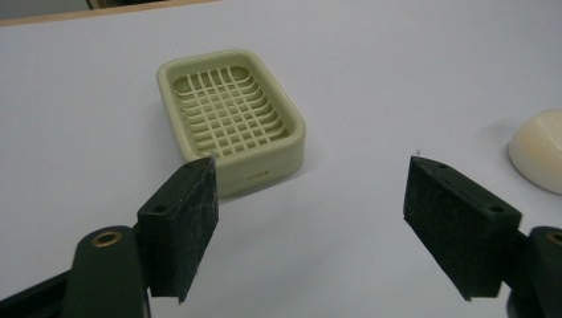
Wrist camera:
In reality, the soap dish is 84 millimeters wide.
The distance from the camera to the soap dish is 217 millimeters.
